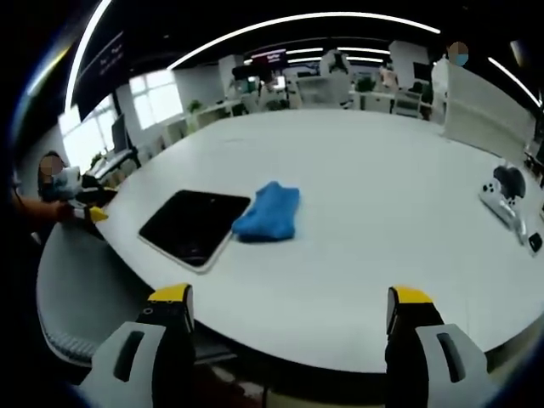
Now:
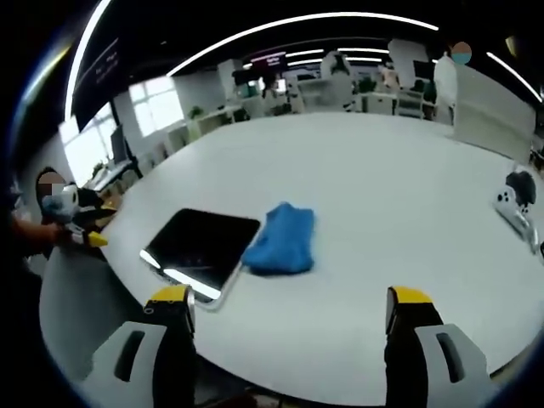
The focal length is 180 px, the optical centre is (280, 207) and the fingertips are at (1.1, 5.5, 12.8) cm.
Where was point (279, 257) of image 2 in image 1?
[264, 226]
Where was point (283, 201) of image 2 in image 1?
[272, 180]
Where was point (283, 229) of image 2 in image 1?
[270, 204]
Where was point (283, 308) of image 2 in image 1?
[266, 270]
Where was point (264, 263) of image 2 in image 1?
[251, 230]
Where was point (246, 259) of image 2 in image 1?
[234, 228]
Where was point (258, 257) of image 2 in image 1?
[246, 226]
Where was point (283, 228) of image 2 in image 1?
[270, 203]
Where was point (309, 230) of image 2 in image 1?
[294, 205]
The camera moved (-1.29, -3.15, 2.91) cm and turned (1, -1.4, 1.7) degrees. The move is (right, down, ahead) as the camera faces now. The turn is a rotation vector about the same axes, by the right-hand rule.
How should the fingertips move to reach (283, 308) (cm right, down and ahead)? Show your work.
Match in image 1: (266, 270)
Lens distortion: too large to triangulate
Estimated depth ≈ 17.8 cm
Right of the camera ≈ 0.3 cm
Down from the camera ≈ 11.3 cm
Offset = (right, down, depth) - fingertips = (0.3, 11.3, 17.8) - (1.1, 5.5, 12.8) = (-0.8, 5.8, 5.0) cm
Between the fingers? no
